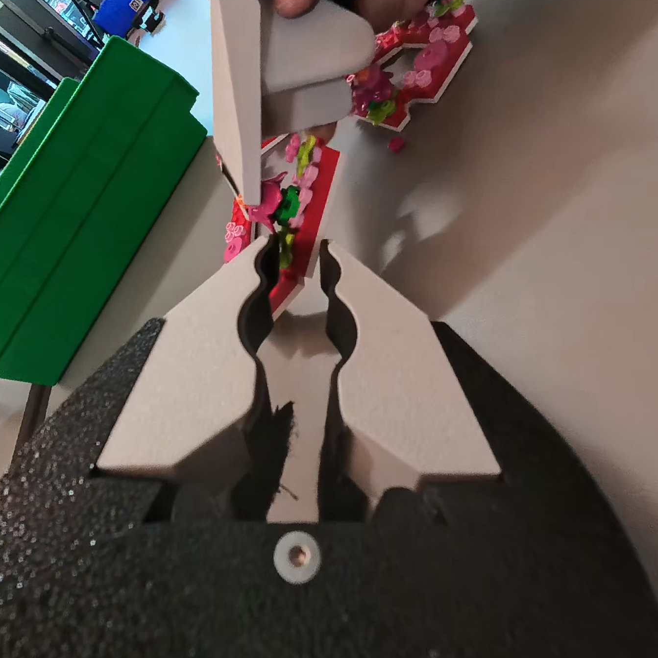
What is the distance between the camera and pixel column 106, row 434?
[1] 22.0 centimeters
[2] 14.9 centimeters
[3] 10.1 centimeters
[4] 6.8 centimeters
4
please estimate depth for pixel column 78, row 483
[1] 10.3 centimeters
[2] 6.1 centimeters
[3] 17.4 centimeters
2
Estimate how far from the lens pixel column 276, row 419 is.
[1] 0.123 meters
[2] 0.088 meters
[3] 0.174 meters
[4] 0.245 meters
3
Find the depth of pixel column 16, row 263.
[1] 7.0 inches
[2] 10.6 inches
2
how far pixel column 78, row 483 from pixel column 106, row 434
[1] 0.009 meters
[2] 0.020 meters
1
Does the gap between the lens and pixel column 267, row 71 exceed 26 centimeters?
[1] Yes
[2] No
2
